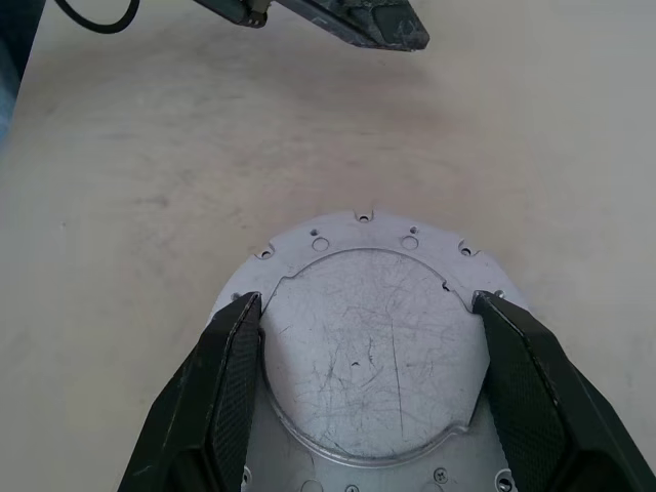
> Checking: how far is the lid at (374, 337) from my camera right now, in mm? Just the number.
97
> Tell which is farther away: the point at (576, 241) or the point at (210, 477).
point at (576, 241)
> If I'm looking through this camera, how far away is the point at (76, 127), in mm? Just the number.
203
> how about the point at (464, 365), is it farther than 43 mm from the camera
Yep
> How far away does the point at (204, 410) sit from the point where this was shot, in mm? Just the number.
66
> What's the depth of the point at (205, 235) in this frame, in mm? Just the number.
164
